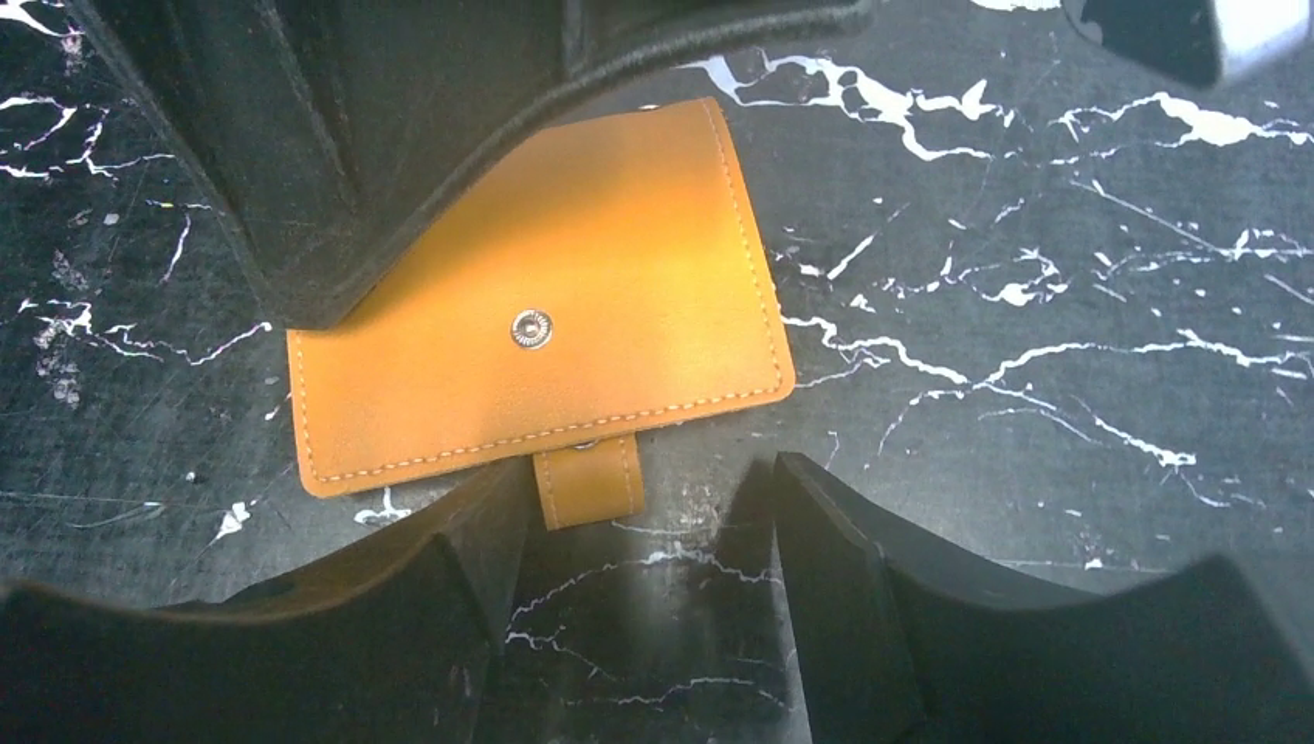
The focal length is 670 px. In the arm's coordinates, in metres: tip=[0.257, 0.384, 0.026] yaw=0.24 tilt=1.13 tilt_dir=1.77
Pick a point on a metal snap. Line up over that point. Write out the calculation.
Metal snap: pixel (532, 329)
Where the gripper would land: (646, 469)
Error right in the picture ≈ -0.026 m
Error up in the picture ≈ 0.026 m
Picture right, in the arm's axes = (cos(yaw), sin(yaw)) = (cos(0.24), sin(0.24)) = (0.971, 0.238)
Picture up, in the arm's axes = (-sin(yaw), cos(yaw)) = (-0.238, 0.971)
Move = error right × picture right + error up × picture up = -0.026 × (0.971, 0.238) + 0.026 × (-0.238, 0.971) = (-0.031, 0.019) m
Goal = tip + move = (0.257, 0.384) + (-0.031, 0.019) = (0.226, 0.403) m
Length of the move = √((-0.031)² + 0.019²) = 0.036 m
Lined up to begin with (within 0.02 m)? 0.036 ≥ 0.02, so no
